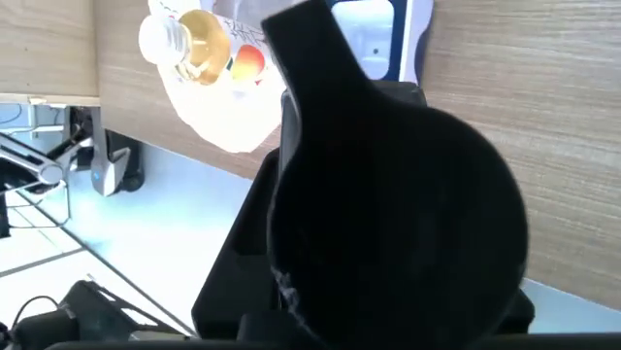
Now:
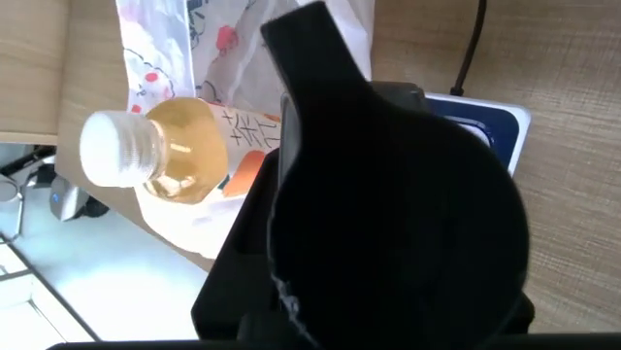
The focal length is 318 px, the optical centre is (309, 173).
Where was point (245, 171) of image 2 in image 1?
[243, 58]
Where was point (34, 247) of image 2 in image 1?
[84, 227]
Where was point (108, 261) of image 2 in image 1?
[149, 229]
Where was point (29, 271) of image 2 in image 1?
[83, 249]
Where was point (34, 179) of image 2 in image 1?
[75, 162]
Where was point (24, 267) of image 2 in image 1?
[78, 246]
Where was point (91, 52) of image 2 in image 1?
[117, 19]
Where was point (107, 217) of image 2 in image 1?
[143, 189]
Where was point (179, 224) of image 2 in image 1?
[206, 117]
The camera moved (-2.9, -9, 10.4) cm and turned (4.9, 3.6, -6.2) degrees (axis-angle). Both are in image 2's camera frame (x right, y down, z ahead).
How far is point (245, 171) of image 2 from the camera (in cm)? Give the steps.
Same point in image 1: (243, 58)
Lens distortion: small
Without the rotation = (243, 58) rotated by (-4.9, -3.6, 6.2) degrees = (235, 79)
Disparity in y = 79 - 171 = -92 px
Pixels from centre = 79 - 173 = -94 px
Depth = (focal length × move down - pixels from centre × move ahead) / disparity = (318 × (-9) - (-94) × 10.4) / (-92) = (-2862 - (-977.6)) / (-92) = -1884.4 / (-92) = 20.5 cm
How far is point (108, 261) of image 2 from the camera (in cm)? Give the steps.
Same point in image 1: (149, 229)
Lens distortion: small
Without the rotation = (149, 229) rotated by (-4.9, -3.6, 6.2) degrees = (113, 240)
Disparity in y = 240 - 261 = -21 px
Pixels from centre = 240 - 173 = 67 px
Depth = (focal length × move down - pixels from centre × move ahead) / disparity = (318 × (-9) - 67 × 10.4) / (-21) = (-2862 - 696.8) / (-21) = -3558.8 / (-21) = 169.5 cm
